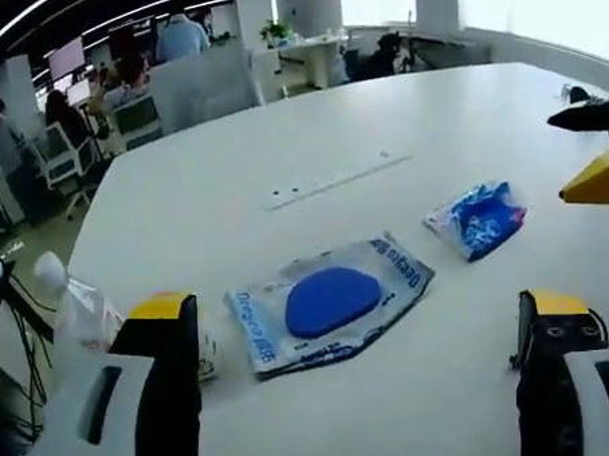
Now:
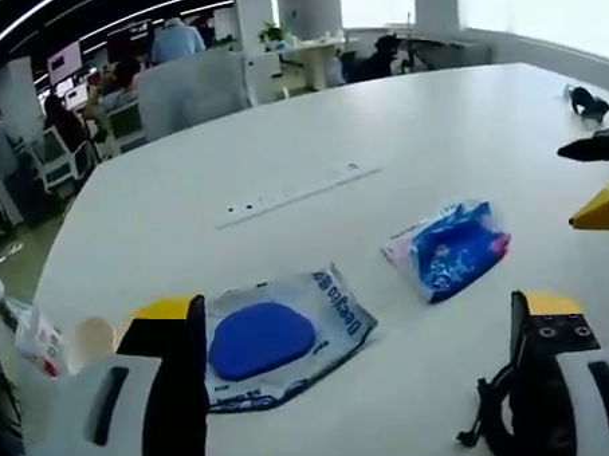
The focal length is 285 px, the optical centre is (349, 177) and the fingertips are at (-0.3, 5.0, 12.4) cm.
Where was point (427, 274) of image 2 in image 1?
[465, 237]
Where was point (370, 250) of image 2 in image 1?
[414, 222]
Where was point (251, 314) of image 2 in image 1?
[320, 278]
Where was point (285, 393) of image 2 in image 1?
[363, 341]
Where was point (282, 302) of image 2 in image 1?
[347, 266]
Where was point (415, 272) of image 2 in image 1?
[457, 235]
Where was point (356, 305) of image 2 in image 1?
[415, 261]
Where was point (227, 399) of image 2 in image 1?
[310, 354]
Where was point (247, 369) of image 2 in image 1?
[324, 326]
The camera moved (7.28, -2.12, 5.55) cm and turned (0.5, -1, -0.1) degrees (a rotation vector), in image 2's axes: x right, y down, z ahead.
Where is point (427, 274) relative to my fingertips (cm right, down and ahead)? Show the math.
Match in image 1: (465, 237)
Lens distortion: too large to triangulate
Depth: about 28.2 cm
Right of the camera: about 8.3 cm
Down from the camera: about 10.3 cm
From the fingertips = (right, down, depth) - fingertips = (8.3, 10.3, 28.2) - (-0.3, 5.0, 12.4) = (8.6, 5.3, 15.8) cm
Is that point where the fingertips would close? no
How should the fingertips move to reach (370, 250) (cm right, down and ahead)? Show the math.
Match in image 1: (414, 222)
Lens distortion: small
Without the rotation = (414, 222) rotated by (-0.5, 1, 0.1) degrees = (419, 225)
Disparity in x = 419 - 370 = 49 px
Pixels from centre = 419 - 349 = 70 px
Depth = (focal length * move right - pixels from centre * move ahead) / disparity = (285 * 7.28 - 70 * 5.55) / 49 = (2074.8 - 388.5) / 49 = 1686.3 / 49 = 34.4 cm
Right of the camera: about 2.7 cm
Down from the camera: about 9.0 cm
From the fingertips = (right, down, depth) - fingertips = (2.7, 9.0, 34.4) - (-0.3, 5.0, 12.4) = (3.0, 4.0, 22.0) cm
Is that point where the fingertips would close? no
